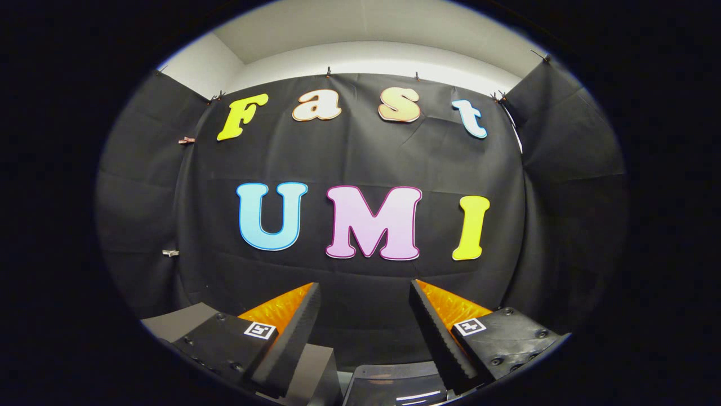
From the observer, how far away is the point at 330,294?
1.729ft

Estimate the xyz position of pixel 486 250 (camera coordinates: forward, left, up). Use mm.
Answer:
(560, -460, -192)

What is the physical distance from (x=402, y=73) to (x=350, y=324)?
4.044 feet

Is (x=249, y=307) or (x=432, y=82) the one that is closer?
(x=249, y=307)

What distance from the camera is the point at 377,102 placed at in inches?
23.18

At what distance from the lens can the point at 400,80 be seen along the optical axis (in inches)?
23.63

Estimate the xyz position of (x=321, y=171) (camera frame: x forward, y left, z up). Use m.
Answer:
(0.561, 0.142, 0.126)

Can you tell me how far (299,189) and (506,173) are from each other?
0.825 meters

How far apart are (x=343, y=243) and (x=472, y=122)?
0.762m

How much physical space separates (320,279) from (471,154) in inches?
29.55

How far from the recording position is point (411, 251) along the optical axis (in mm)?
550

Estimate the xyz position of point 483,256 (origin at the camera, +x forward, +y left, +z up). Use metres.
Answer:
(0.557, -0.447, -0.219)

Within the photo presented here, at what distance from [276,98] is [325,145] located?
0.382 metres

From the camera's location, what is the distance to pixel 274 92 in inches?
22.40

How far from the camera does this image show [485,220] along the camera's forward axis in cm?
57.0

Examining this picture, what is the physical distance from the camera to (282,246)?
538 mm

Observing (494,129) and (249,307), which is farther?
(494,129)

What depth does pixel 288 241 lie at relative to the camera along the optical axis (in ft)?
1.772

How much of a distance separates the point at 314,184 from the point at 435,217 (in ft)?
1.341

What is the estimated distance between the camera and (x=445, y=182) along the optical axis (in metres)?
0.574
